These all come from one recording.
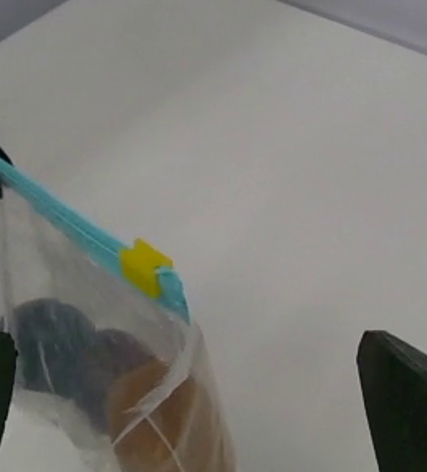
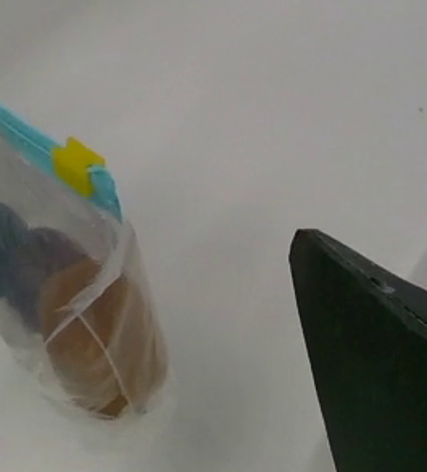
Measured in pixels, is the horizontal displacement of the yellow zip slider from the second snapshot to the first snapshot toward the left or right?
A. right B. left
A.

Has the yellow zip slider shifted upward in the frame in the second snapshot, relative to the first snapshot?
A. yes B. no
A.

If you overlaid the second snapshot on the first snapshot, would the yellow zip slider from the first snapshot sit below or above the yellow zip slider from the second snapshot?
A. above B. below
B.

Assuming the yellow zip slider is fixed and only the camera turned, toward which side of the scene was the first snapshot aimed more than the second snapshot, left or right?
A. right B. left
B.

